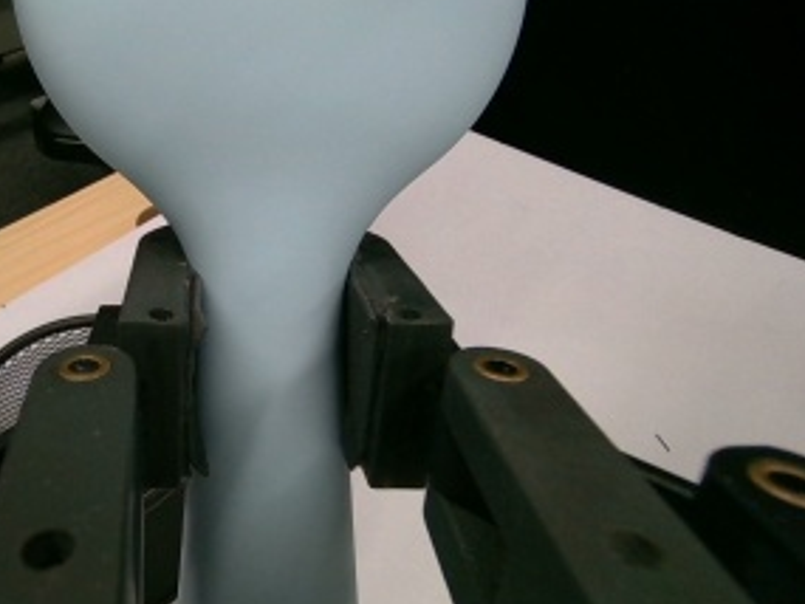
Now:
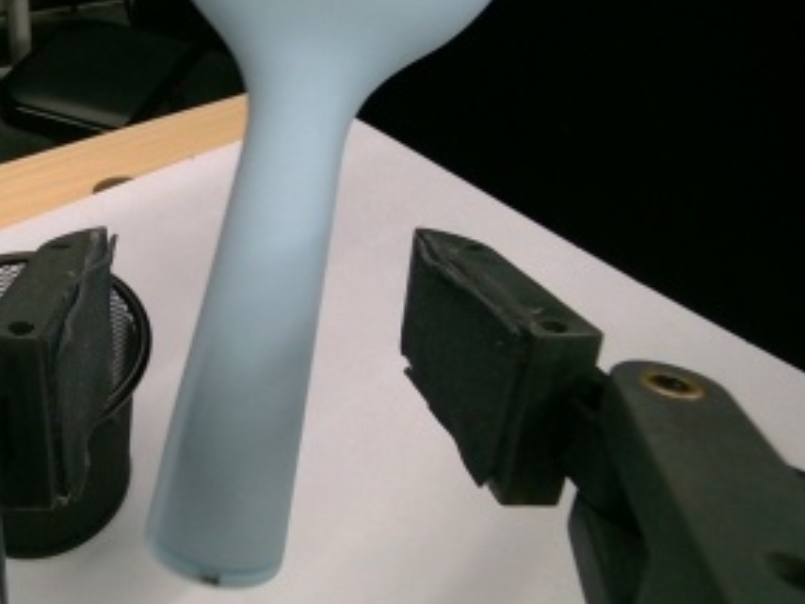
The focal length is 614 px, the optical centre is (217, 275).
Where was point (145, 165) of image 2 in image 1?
hidden
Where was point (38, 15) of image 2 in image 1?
hidden
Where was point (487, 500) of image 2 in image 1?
hidden
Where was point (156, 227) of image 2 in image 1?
hidden
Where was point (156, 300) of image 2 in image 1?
hidden
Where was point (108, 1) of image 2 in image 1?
hidden
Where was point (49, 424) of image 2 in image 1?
on the gripper
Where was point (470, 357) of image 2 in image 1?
on the gripper
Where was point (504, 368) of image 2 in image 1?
on the gripper
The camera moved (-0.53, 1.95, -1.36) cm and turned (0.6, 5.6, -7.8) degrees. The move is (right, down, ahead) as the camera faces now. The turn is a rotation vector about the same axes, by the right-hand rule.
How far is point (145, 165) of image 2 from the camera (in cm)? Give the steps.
In image 1: hidden, so can't triangulate
Depth ≈ 52.3 cm
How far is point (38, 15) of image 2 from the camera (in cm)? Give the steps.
In image 1: hidden, so can't triangulate
Depth ≈ 211.4 cm
